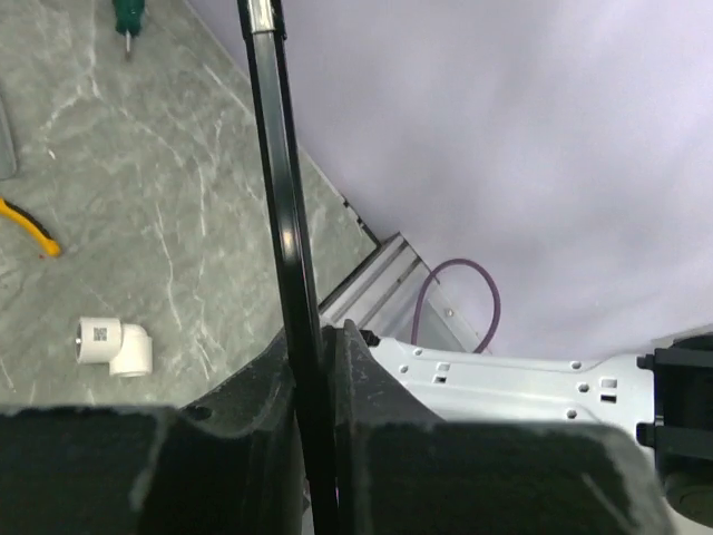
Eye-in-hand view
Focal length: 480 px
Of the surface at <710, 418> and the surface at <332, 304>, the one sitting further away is the surface at <332, 304>.
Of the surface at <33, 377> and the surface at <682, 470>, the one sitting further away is the surface at <33, 377>.
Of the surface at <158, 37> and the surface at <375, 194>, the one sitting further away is the surface at <375, 194>.
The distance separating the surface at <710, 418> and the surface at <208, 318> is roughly 40 cm.
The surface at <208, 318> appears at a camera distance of 48 cm.
